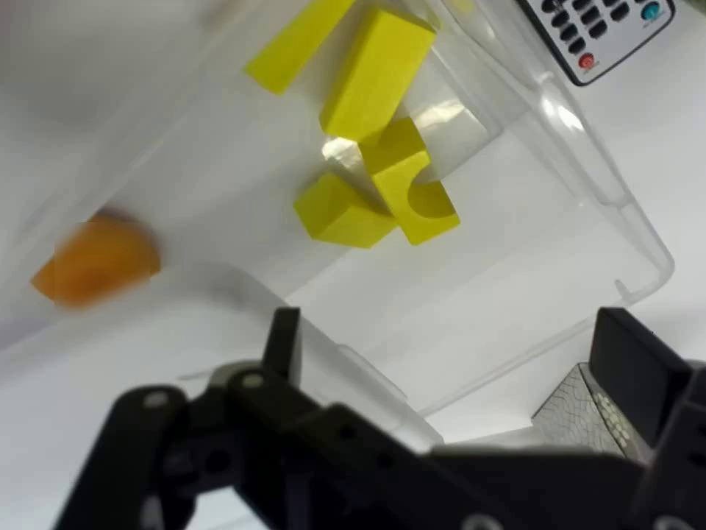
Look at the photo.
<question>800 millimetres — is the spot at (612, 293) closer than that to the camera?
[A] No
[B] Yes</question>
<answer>[B]</answer>
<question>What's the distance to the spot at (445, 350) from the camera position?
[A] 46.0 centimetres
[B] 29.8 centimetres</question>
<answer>[A]</answer>
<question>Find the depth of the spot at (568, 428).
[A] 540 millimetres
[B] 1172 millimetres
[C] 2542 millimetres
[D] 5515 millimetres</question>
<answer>[A]</answer>
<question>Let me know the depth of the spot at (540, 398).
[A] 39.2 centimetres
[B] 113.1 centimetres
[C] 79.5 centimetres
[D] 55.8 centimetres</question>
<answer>[D]</answer>
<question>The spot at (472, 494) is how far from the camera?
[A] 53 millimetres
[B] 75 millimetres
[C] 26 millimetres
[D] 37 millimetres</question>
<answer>[B]</answer>
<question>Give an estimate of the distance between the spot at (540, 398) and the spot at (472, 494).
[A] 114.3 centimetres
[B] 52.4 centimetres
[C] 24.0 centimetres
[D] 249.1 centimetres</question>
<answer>[B]</answer>
